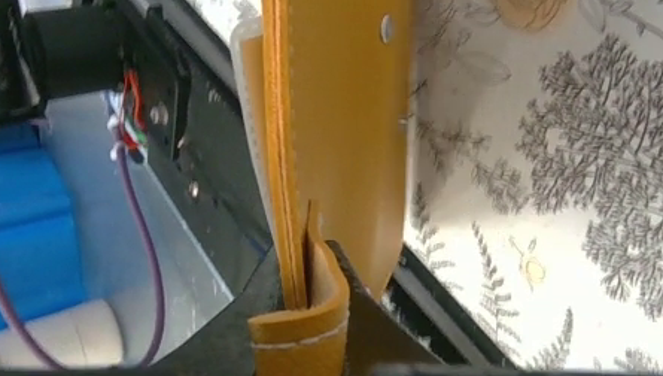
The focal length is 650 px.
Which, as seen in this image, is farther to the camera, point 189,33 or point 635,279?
point 189,33

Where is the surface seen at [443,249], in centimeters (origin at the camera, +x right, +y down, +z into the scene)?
(4.2, 2.3, 24.7)

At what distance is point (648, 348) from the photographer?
187 millimetres

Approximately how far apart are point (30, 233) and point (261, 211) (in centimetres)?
46.3

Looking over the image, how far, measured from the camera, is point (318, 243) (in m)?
0.110

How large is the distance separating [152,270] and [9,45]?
204 millimetres

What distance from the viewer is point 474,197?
22.7cm

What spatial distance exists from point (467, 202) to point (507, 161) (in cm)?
2.5

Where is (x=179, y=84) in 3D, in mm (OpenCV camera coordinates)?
(-94, -64, 392)

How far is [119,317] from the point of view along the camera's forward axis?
0.700 meters

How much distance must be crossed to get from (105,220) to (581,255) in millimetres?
544

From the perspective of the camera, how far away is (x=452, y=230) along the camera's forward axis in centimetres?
24.1

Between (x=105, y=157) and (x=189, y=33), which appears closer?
(x=189, y=33)

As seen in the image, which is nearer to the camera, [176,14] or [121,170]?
[176,14]

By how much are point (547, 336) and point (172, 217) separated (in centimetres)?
32.4

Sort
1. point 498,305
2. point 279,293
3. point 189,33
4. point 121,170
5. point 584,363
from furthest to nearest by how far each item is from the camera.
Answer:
point 121,170
point 189,33
point 498,305
point 584,363
point 279,293

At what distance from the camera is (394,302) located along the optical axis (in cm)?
28.5

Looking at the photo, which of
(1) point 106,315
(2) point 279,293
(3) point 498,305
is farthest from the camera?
(1) point 106,315

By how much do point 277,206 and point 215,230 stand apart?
329 millimetres

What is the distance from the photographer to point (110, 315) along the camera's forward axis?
71.7cm

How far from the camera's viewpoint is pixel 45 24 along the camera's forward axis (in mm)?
412

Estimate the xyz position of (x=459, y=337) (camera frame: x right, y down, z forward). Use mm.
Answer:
(51, 60, 263)

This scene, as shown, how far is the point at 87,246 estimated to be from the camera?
746 millimetres
